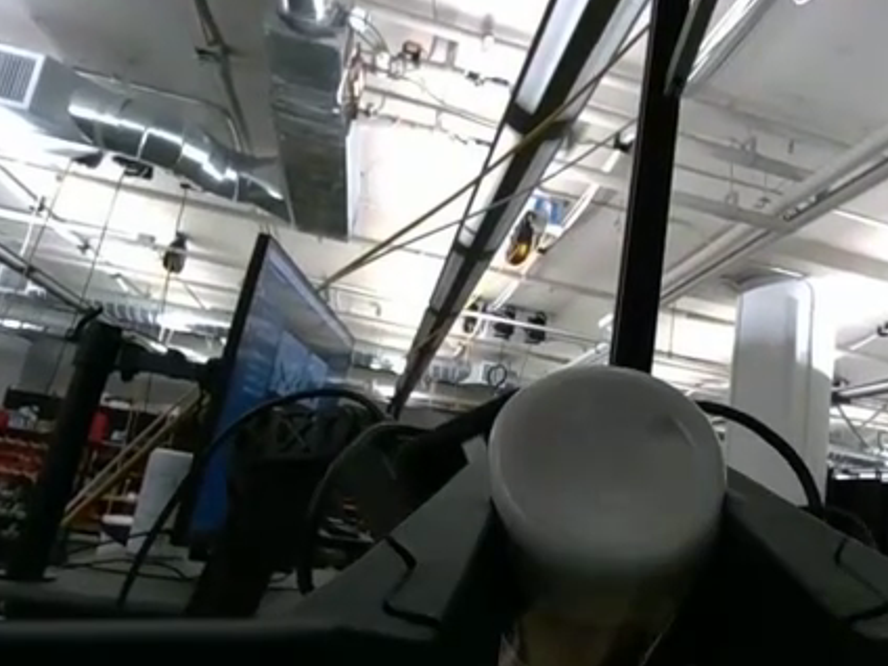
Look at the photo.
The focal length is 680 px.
the white cap located at x=606, y=476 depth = 3 inches
width of the white cap located at x=606, y=476 in scene = 1 inch
